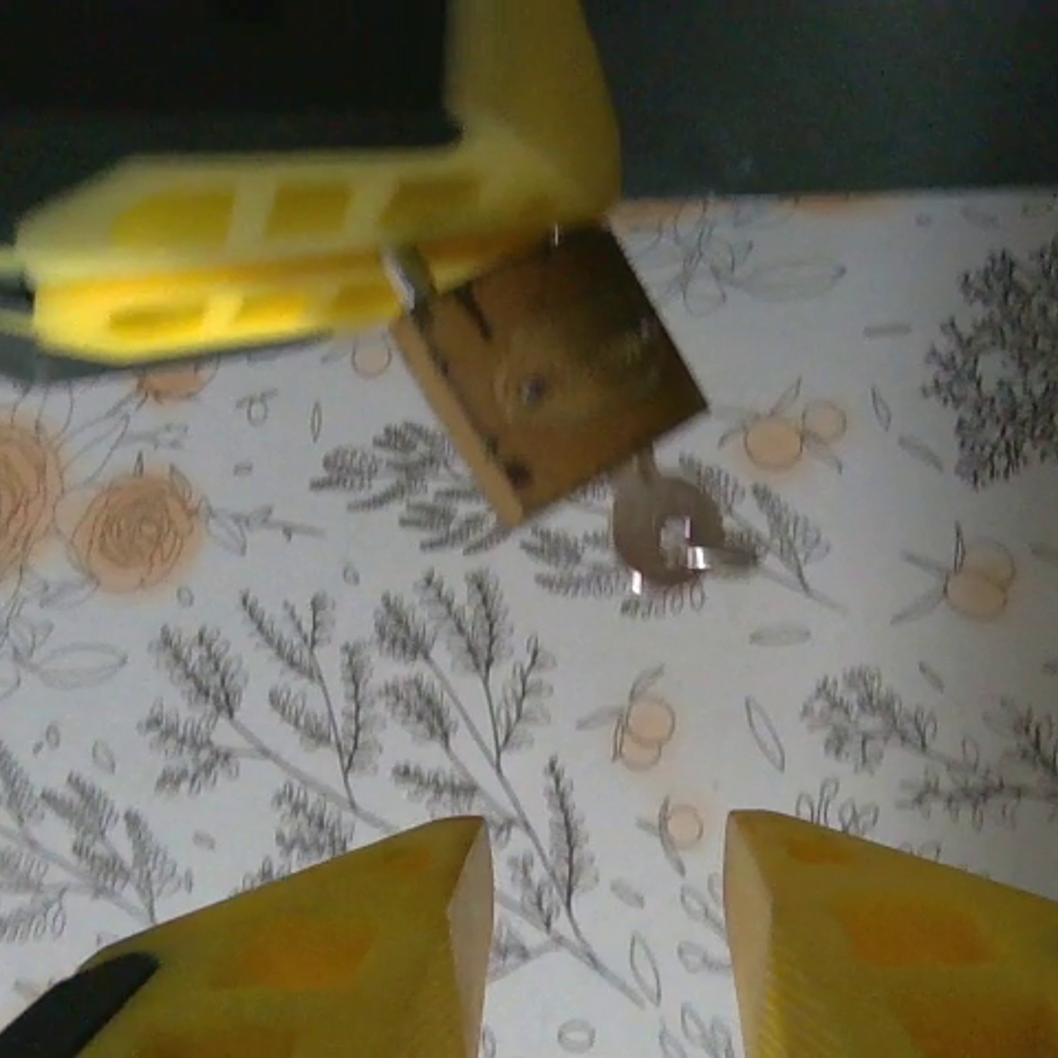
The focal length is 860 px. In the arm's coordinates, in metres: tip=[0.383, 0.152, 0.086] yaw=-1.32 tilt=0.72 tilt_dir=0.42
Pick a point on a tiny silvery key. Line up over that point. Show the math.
Tiny silvery key: at (657, 536)
Spot straight below the gripper: (657, 818)
Offset right in the picture: about 0.002 m
Offset up in the picture: about 0.054 m
Picture right, in the arm's axes = (cos(yaw), sin(yaw)) = (cos(-1.32), sin(-1.32)) = (0.248, -0.969)
Picture up, in the arm's axes = (-sin(yaw), cos(yaw)) = (0.969, 0.248)
Move = offset right * picture right + offset up * picture up = 0.002 * (0.248, -0.969) + 0.054 * (0.969, 0.248) = (0.053, 0.011) m
Goal = tip + move = (0.383, 0.152) + (0.053, 0.011) = (0.436, 0.163) m
Distance to move = sqrt(0.053^2 + 0.011^2) = 0.054 m
Lined up already (within 0.02 m)? 0.054 >= 0.02, so no
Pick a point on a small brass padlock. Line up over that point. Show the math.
Small brass padlock: at (558, 364)
Spot straight below the gripper: (657, 818)
Offset right in the picture: about -0.003 m
Offset up in the picture: about 0.051 m
Picture right, in the arm's axes = (cos(yaw), sin(yaw)) = (cos(-1.32), sin(-1.32)) = (0.248, -0.969)
Picture up, in the arm's axes = (-sin(yaw), cos(yaw)) = (0.969, 0.248)
Move = offset right * picture right + offset up * picture up = -0.003 * (0.248, -0.969) + 0.051 * (0.969, 0.248) = (0.049, 0.016) m
Goal = tip + move = (0.383, 0.152) + (0.049, 0.016) = (0.432, 0.168) m
Distance to move = sqrt(0.049^2 + 0.016^2) = 0.052 m
Lined up already (within 0.02 m)? 0.052 >= 0.02, so no
